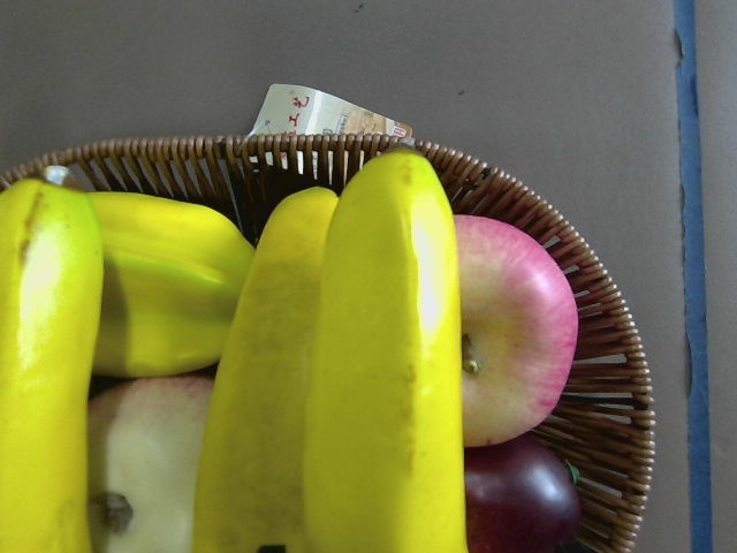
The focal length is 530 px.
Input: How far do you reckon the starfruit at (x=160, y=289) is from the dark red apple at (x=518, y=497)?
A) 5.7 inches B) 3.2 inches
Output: A
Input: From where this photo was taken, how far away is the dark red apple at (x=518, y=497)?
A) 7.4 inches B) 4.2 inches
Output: A
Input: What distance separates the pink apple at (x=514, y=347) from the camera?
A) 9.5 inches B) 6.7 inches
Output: B
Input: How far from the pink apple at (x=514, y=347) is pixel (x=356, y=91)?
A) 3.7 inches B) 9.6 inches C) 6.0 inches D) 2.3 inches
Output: C
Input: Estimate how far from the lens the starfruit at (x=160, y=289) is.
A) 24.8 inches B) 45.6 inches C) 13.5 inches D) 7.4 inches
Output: D
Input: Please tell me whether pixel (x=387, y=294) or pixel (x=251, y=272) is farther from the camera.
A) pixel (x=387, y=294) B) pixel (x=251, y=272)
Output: B
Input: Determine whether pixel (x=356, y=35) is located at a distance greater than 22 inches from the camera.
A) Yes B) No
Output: B
